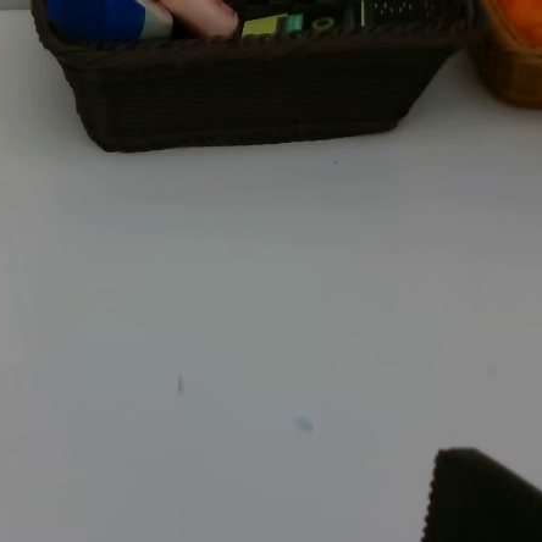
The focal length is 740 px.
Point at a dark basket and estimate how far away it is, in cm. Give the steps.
Pixel: (250, 92)
Endpoints: (65, 76), (433, 76)
Size in pixels = 433 - 65 = 368 px
Physical size ≈ 24.8 cm
Distance from the camera = focal length × physical size / size in pixels = 740 × 24.8 / 368 = 49.9 cm
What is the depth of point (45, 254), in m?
0.478
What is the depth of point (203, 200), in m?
0.511
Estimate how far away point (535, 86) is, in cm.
56.0
